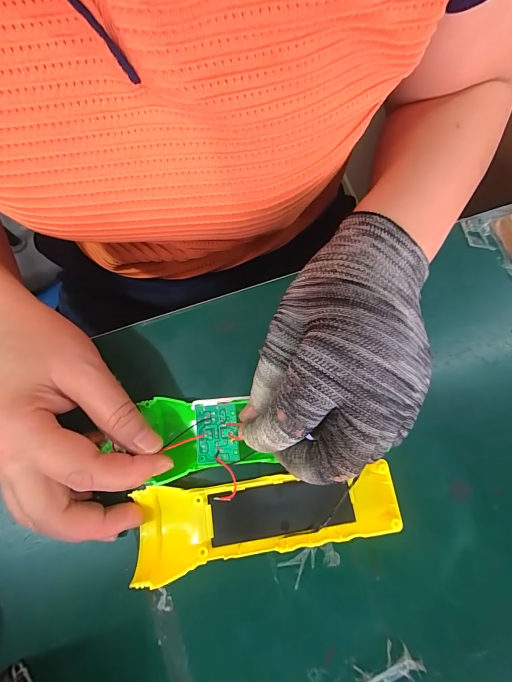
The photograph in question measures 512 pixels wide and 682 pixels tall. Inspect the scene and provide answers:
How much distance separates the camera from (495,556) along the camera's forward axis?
0.207m

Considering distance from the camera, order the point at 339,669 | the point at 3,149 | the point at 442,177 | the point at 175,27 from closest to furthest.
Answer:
the point at 175,27 → the point at 3,149 → the point at 339,669 → the point at 442,177

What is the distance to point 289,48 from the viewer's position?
148mm

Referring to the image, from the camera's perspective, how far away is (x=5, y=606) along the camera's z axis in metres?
0.206

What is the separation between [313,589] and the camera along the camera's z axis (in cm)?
20.5

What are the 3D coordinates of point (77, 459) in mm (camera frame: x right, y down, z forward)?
(-91, 60, 166)

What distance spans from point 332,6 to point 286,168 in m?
0.068

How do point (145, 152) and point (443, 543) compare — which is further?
point (443, 543)

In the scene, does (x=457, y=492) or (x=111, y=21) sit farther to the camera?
(x=457, y=492)

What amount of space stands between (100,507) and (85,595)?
0.066 m

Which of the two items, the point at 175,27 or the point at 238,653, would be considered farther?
the point at 238,653

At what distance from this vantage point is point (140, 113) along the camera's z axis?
0.555ft

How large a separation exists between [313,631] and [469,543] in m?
0.114

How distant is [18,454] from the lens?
0.535 feet

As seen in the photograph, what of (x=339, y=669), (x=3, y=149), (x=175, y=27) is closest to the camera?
(x=175, y=27)

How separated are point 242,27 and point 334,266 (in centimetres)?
11.2

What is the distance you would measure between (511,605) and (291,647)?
0.135 m

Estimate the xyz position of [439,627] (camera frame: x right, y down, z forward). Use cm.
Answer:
(11.1, 17.3, 19.7)

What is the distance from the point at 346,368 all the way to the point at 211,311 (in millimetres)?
142

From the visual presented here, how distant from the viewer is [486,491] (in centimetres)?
22.1

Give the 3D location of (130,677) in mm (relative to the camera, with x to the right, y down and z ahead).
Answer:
(-74, 199, 193)

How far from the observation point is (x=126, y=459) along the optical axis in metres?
0.180

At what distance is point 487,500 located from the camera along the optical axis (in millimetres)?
219
